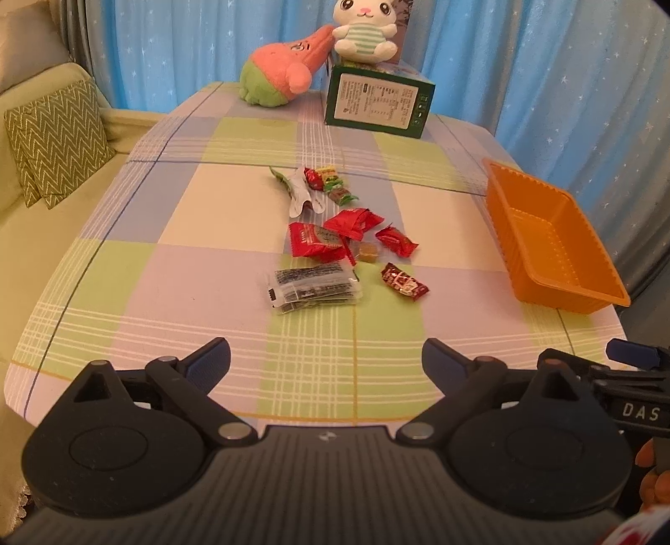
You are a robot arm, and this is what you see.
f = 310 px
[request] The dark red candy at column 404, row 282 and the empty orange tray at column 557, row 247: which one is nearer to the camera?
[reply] It's the dark red candy.
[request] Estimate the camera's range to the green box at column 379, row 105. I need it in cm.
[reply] About 54.4 centimetres.
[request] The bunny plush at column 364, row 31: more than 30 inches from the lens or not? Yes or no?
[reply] No
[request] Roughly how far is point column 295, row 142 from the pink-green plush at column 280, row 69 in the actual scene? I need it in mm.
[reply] My estimate is 189 millimetres.
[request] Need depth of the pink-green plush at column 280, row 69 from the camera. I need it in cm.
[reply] Somewhere near 53.5 centimetres.
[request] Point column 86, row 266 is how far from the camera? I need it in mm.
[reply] Somewhere near 282 millimetres.
